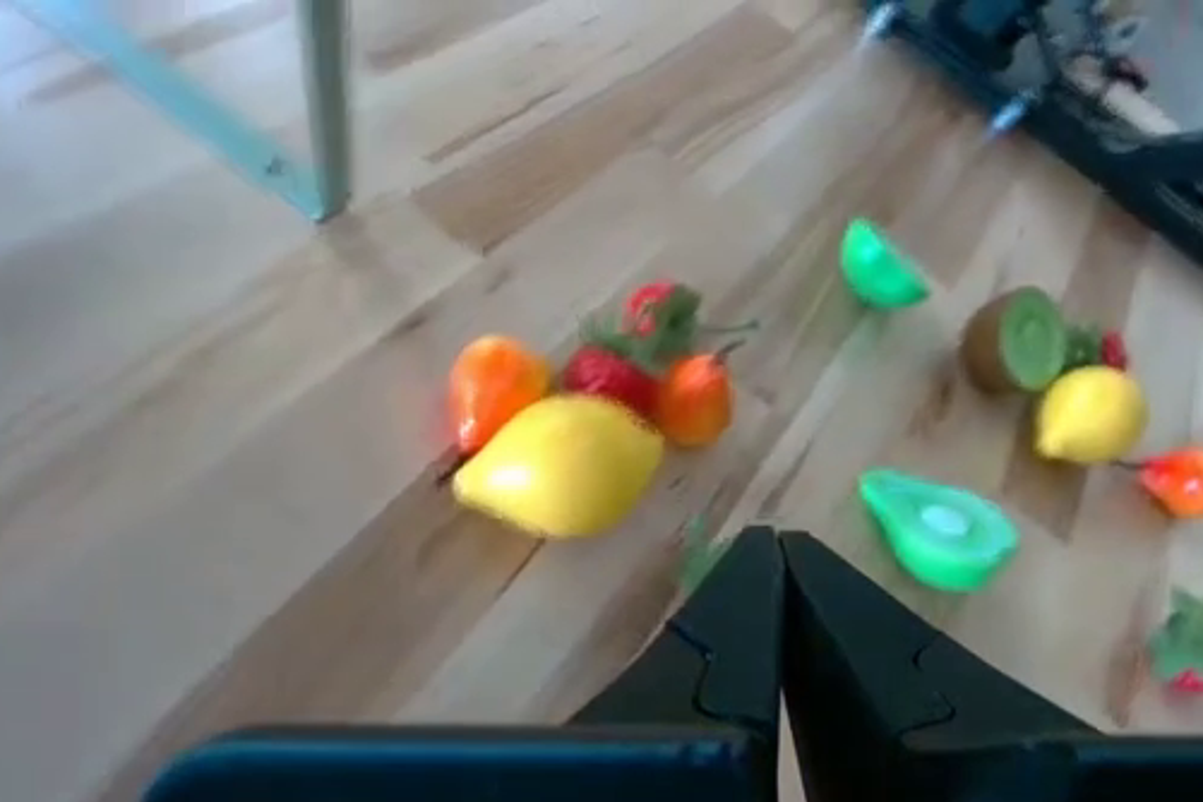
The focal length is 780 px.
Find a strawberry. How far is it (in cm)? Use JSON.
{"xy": [1199, 647], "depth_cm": 30.5}
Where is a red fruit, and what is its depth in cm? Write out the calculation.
Location: (601, 373)
Edge pixels: (568, 362), (656, 394)
Span in the image = sqrt((656 - 568)**2 + (394 - 362)**2) = 94 px
Physical span ~ 3.1 cm
Distance = focal length * physical span / span in the image = 780 * 3.1 / 94 = 25.7 cm
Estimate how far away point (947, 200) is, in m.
0.442
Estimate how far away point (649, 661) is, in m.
0.068
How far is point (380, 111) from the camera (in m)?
0.311
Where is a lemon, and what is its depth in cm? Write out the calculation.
Location: (558, 476)
Edge pixels: (512, 522), (626, 408)
Span in the image = sqrt((626 - 512)**2 + (522 - 408)**2) = 161 px
Physical span ~ 4.8 cm
Distance = focal length * physical span / span in the image = 780 * 4.8 / 161 = 23.3 cm
